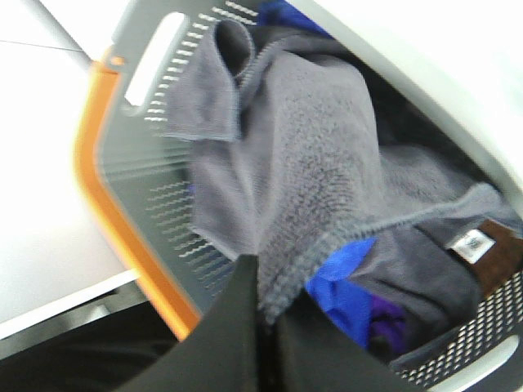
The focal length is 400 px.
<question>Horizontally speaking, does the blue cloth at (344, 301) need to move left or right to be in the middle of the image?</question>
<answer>Left</answer>
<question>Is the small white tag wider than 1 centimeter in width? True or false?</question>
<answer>True</answer>
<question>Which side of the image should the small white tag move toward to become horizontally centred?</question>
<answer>Left</answer>
